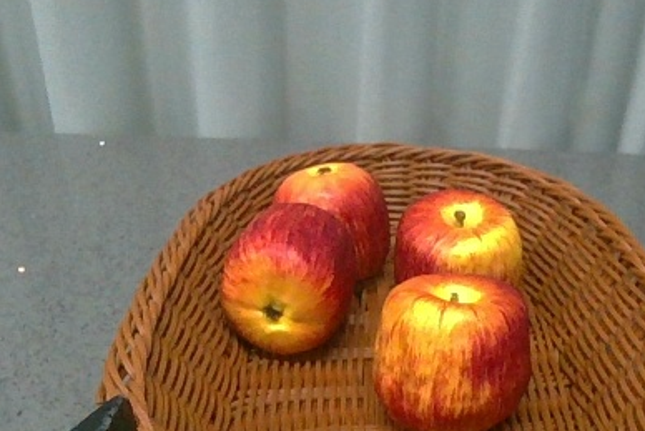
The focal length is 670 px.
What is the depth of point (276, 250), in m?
0.311
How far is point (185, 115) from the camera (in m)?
0.682
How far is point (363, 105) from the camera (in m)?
0.642
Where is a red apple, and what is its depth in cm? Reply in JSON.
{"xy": [456, 232], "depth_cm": 33.9}
